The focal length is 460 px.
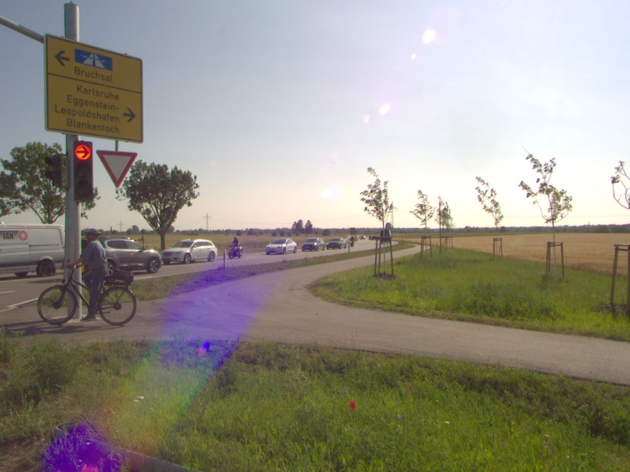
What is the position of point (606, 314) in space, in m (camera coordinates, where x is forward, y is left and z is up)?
(13.00, -7.51, -1.96)

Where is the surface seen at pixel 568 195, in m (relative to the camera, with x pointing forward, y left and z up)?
(22.91, -11.58, 1.78)

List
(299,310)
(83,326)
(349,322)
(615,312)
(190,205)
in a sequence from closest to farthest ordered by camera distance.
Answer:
(83,326), (349,322), (299,310), (615,312), (190,205)

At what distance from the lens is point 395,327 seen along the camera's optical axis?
966 cm

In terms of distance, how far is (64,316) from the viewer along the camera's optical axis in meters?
8.42

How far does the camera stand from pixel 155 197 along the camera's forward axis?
158ft

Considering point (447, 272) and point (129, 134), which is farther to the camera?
point (447, 272)

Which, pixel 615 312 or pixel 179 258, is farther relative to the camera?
pixel 179 258

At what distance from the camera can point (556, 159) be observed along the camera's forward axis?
73.9 ft

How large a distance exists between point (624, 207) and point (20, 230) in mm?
21238

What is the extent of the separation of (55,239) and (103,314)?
13.9 metres

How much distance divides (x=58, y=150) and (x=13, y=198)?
504cm

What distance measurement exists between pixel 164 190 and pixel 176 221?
15.7 ft

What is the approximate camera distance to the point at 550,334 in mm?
9728

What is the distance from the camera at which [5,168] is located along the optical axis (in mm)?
33803

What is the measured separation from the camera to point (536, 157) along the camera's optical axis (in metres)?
23.6

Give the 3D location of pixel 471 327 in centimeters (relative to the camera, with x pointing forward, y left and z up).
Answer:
(1012, -324, -185)

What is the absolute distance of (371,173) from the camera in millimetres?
21907

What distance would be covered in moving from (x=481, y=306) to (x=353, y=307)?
311 cm

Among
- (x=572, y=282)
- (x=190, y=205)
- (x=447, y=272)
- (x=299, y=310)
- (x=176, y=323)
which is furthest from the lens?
(x=190, y=205)

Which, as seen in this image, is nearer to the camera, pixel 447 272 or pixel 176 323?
pixel 176 323

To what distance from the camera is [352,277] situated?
2001 cm

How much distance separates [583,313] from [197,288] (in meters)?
11.4
